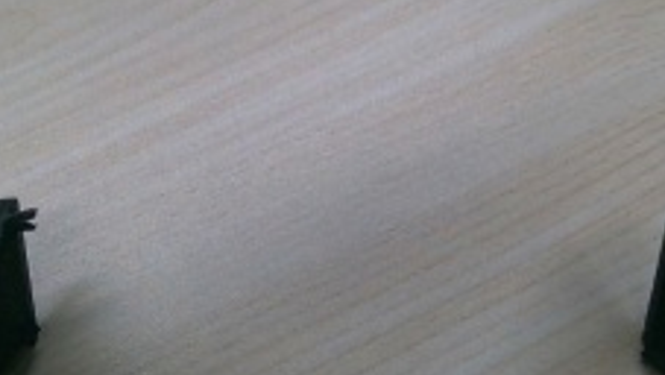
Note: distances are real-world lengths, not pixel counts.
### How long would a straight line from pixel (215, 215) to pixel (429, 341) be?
around 1.5 inches

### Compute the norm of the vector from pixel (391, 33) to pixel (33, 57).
around 2.7 inches

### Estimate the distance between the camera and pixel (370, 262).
around 4.0 inches

